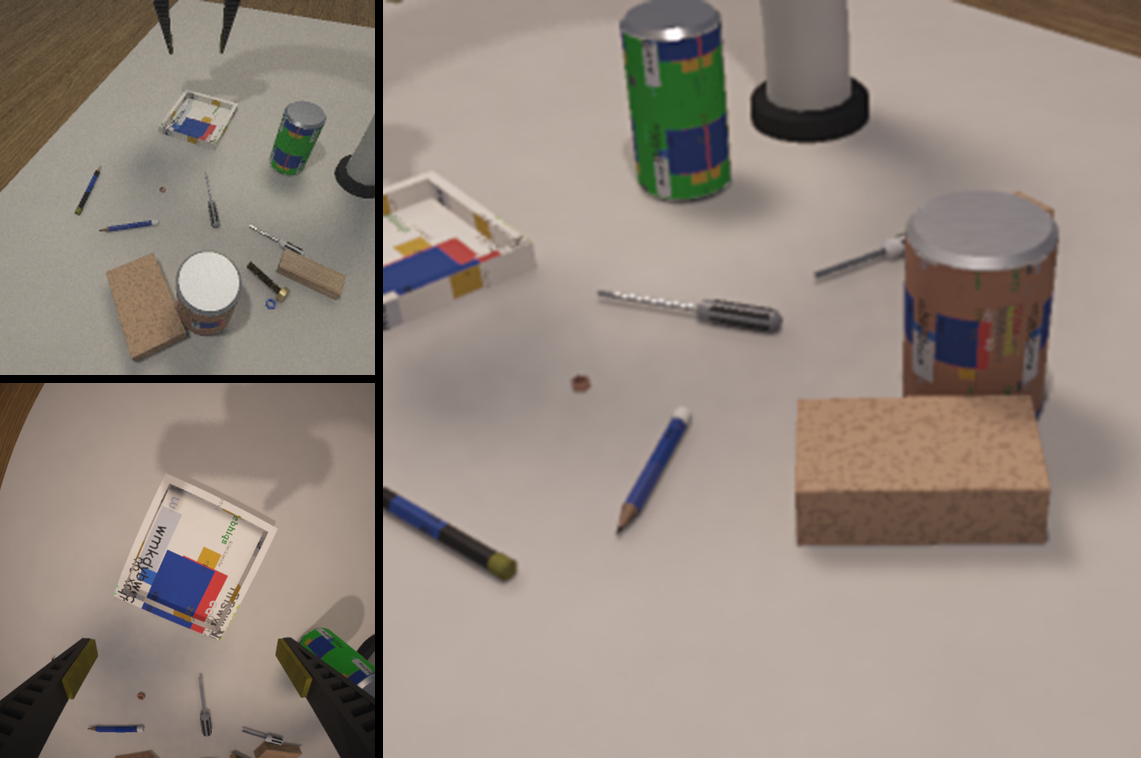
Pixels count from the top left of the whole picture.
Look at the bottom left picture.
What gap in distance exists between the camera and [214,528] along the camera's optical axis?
0.243m

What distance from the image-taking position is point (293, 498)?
24.0cm

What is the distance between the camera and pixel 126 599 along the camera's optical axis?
0.241 m

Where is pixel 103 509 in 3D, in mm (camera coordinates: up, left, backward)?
(65, 91, -240)

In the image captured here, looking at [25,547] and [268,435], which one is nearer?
[268,435]

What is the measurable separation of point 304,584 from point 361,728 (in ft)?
0.795

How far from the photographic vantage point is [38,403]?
20.9 centimetres

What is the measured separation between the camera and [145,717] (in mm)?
297

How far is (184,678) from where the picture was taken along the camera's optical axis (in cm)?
28.3

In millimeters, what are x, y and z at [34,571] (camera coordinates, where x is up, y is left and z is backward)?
(0, 189, -252)

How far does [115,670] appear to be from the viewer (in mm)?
280

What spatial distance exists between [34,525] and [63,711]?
0.283m

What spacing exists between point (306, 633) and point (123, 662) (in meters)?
0.236

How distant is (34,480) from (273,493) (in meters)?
0.279

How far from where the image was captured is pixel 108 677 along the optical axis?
0.925ft
